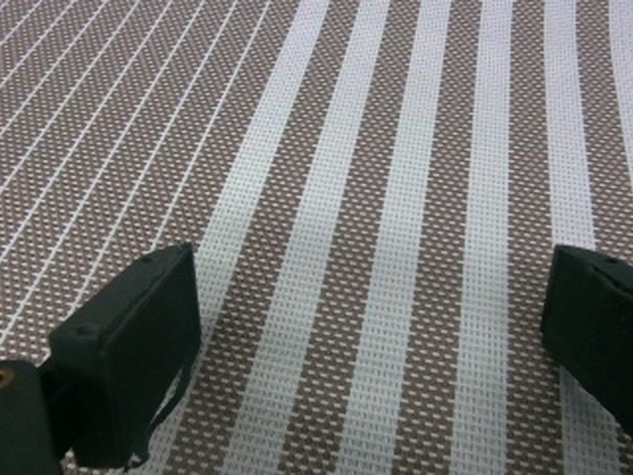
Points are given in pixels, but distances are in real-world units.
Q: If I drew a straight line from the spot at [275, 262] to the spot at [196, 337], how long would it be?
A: 2.7 cm
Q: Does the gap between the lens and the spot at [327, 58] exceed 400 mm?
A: nope
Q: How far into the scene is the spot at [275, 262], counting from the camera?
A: 11.1 cm
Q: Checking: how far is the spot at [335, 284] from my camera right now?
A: 10.7 cm
